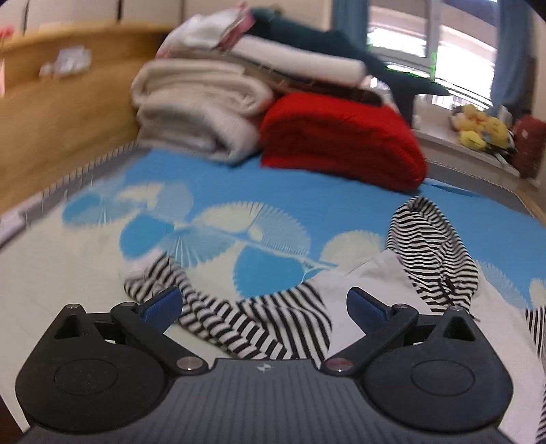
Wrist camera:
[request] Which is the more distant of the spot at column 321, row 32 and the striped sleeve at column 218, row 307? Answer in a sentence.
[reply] Depth comparison of the spot at column 321, row 32 and the striped sleeve at column 218, row 307: the farther is the spot at column 321, row 32.
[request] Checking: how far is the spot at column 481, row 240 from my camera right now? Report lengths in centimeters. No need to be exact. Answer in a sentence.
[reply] The z-distance from the camera to the spot at column 481, row 240 is 54 centimeters.
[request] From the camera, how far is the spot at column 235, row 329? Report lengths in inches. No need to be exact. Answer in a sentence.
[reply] The range from the camera to the spot at column 235, row 329 is 12 inches.
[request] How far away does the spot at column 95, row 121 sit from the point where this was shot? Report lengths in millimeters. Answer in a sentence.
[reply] In this image, the depth of the spot at column 95, row 121 is roughly 754 millimeters.
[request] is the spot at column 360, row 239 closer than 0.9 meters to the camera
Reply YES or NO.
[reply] YES
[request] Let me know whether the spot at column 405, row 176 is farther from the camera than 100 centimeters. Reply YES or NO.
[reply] NO
